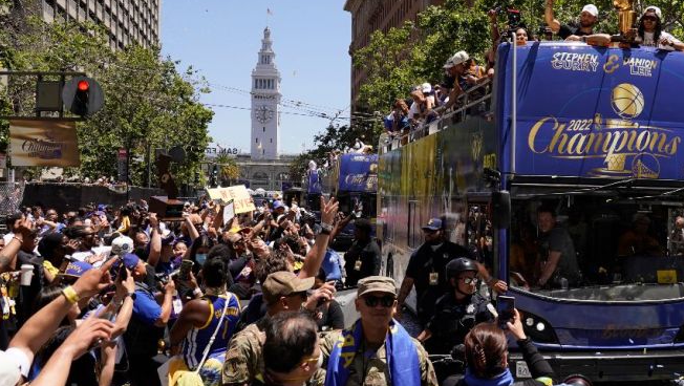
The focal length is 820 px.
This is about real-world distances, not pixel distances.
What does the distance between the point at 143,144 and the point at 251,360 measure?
1738 inches

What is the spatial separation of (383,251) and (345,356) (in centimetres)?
1460

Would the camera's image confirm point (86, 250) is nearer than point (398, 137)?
Yes

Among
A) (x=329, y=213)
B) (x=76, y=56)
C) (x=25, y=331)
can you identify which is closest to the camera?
(x=25, y=331)

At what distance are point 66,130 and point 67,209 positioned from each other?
5.39 metres

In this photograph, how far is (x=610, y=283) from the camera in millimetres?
8359

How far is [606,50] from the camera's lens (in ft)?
28.4

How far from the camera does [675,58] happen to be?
342 inches

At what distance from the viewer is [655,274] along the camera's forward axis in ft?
27.5

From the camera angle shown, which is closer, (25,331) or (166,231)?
(25,331)

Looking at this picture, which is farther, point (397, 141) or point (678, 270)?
point (397, 141)

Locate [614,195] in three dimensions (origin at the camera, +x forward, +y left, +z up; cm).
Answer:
(839, -280, -3)

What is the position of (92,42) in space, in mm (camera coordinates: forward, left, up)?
(41896, 12677, 7658)

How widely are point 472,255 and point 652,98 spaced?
251 cm

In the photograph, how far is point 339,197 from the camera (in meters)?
28.5

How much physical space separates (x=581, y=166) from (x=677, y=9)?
12226 mm

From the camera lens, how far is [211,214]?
68.0ft

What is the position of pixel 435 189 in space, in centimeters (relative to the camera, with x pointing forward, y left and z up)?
(1182, -136, 5)

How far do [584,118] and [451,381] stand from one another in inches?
194

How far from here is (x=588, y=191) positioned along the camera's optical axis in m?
8.32

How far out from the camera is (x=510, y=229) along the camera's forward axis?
27.2 feet

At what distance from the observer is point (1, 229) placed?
19057 mm

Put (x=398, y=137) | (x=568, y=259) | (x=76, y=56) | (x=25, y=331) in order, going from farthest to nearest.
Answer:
(x=76, y=56) → (x=398, y=137) → (x=568, y=259) → (x=25, y=331)
